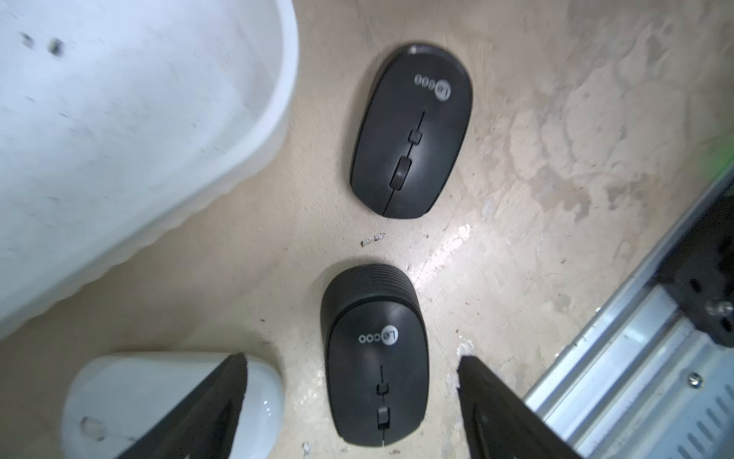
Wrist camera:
jaw tip to the black mouse seen at x=419, y=109 distance: 4.4 in
